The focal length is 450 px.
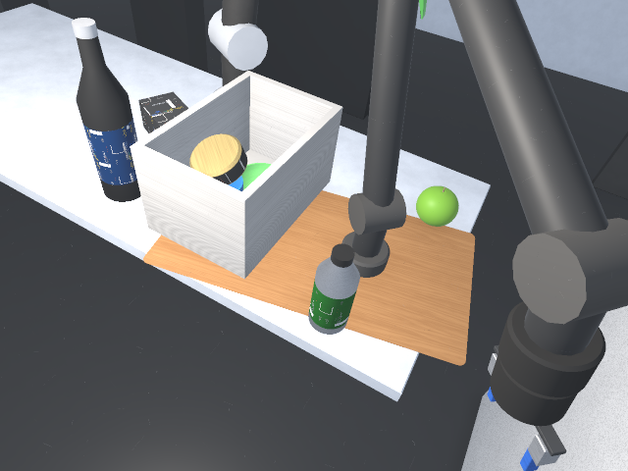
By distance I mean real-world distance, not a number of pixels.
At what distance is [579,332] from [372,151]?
369 millimetres

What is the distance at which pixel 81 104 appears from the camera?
0.68m

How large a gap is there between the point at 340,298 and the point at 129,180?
1.438 feet

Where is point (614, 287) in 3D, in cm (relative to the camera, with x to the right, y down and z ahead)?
(19.1, 3.3, 28.7)

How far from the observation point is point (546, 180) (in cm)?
31.9

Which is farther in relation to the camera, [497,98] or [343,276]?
[343,276]

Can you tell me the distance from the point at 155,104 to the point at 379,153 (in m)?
0.53

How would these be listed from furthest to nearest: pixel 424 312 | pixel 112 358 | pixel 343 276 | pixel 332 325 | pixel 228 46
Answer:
pixel 112 358
pixel 228 46
pixel 424 312
pixel 332 325
pixel 343 276

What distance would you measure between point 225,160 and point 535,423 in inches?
20.25

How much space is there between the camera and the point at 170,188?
0.67 metres

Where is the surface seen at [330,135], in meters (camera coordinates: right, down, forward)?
(0.029, -0.176, 0.797)

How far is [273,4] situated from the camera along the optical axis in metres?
2.34

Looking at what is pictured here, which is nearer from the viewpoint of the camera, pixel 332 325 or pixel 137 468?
pixel 332 325

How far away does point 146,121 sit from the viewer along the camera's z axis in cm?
93.3

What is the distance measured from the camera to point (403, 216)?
677 millimetres

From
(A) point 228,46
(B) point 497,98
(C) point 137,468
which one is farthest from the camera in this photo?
(C) point 137,468

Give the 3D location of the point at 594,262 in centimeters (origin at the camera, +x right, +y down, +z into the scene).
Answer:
(17.6, 1.7, 28.3)

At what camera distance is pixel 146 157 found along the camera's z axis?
64.9cm

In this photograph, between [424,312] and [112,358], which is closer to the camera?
[424,312]

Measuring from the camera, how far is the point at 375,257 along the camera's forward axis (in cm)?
73.9

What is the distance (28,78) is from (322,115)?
0.74 meters

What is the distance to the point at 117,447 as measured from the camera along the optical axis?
123.0 cm

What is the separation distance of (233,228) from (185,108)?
393 mm
